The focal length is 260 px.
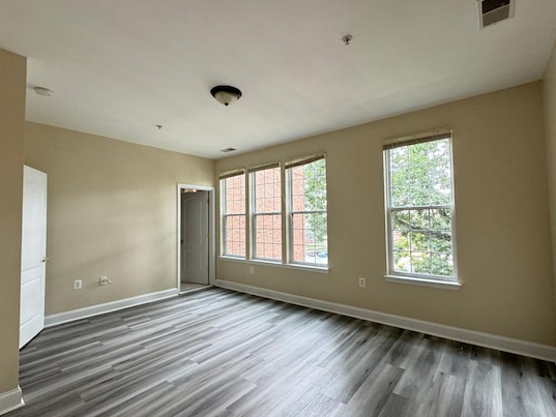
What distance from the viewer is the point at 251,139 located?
4.33 metres

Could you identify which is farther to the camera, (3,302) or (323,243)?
(323,243)

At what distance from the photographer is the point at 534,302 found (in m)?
2.55

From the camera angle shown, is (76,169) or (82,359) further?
(76,169)

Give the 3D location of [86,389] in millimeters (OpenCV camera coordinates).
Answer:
(-1541, 1460, 2122)

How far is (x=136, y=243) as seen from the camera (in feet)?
14.6

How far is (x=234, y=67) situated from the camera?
231cm

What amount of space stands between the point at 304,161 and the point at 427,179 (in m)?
1.80

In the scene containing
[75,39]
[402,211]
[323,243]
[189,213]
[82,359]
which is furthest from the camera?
[189,213]

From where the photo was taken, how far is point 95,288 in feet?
12.9

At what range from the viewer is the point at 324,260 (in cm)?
414

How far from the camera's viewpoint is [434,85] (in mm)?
2660

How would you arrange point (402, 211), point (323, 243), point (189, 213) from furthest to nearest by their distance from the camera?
point (189, 213) > point (323, 243) > point (402, 211)

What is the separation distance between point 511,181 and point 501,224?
1.43ft

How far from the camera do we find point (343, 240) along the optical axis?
3.84 metres

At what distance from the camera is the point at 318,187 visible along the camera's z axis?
13.8 feet

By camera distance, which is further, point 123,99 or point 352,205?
point 352,205

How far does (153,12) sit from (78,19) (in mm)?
522

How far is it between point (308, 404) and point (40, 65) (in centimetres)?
348

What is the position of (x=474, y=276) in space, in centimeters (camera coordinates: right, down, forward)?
(212, 74, 284)

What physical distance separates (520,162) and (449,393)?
225cm

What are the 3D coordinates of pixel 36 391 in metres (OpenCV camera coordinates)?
(-1.93, 1.46, 2.10)

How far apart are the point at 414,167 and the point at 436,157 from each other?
0.82 ft
